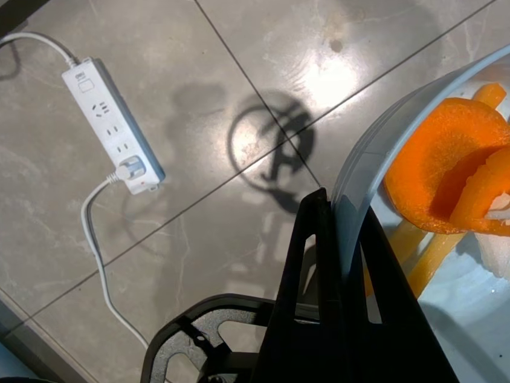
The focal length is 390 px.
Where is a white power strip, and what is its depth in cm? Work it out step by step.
Location: (89, 80)
Edges: (98, 137), (131, 117)
Size in the image = sqrt((131 - 98)^2 + (137 - 117)^2) = 39 px
Real size ≈ 6.2 cm
Distance = focal length * real size / size in the image = 390 * 6.2 / 39 = 62.0 cm
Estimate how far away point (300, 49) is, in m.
0.628
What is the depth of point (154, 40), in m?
0.615
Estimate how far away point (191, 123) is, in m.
0.655
